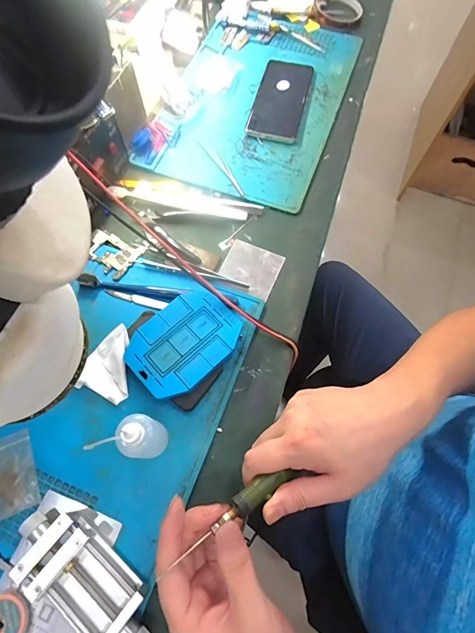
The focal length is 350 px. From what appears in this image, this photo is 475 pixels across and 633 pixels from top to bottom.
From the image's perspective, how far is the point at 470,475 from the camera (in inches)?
10.82

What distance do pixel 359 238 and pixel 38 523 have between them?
130.5 centimetres

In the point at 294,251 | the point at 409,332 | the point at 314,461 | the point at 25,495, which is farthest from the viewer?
the point at 409,332

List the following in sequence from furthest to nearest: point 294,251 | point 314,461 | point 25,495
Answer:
1. point 294,251
2. point 25,495
3. point 314,461

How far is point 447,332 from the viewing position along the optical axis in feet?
1.145

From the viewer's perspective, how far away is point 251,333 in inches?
15.59

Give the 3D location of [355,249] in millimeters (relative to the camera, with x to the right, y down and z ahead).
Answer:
(458, -262, 1372)

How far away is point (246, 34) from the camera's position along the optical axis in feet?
1.919

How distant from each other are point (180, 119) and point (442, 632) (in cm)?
61.2

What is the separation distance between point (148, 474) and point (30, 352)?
231 mm

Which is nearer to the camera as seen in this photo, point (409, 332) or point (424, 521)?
point (424, 521)

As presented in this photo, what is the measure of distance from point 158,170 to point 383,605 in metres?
0.536

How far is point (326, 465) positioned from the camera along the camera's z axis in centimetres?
26.0

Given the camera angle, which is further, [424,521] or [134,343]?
[134,343]

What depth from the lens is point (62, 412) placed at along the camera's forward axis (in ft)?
1.187

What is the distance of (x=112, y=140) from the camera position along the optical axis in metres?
0.438

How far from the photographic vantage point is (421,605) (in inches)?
10.29

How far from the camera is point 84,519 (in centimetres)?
32.1

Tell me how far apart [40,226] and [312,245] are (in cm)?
36.4

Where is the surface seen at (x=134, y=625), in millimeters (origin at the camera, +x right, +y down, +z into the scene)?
(-82, 246, 281)

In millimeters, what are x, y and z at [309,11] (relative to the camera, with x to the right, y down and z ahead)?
(125, -532, 612)

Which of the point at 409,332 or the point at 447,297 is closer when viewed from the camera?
the point at 409,332

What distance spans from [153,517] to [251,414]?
0.133m
